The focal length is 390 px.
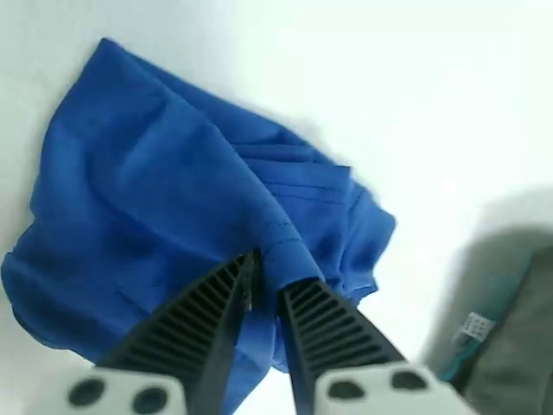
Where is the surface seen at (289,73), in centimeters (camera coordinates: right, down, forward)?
(0.2, -6.7, 19.5)

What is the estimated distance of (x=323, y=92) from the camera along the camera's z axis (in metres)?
0.197

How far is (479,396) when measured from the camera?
0.688ft

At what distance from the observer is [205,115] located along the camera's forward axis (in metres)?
0.183

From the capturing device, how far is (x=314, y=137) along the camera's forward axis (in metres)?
0.203

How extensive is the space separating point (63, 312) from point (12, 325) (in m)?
0.058

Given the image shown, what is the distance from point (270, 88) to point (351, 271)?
0.100 metres

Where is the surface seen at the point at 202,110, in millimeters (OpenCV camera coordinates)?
(-39, -46, 185)

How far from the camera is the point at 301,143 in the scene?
192mm

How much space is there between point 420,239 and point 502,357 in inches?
2.88

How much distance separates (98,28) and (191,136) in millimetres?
70

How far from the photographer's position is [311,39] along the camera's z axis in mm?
191

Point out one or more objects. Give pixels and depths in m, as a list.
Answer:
- blue shirt [165, 182]: 0.182 m

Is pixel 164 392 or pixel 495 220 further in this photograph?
pixel 495 220

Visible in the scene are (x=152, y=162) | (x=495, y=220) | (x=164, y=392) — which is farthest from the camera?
(x=495, y=220)

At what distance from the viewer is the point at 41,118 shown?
195 mm

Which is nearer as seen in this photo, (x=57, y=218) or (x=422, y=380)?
(x=422, y=380)

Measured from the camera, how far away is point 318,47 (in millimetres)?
192
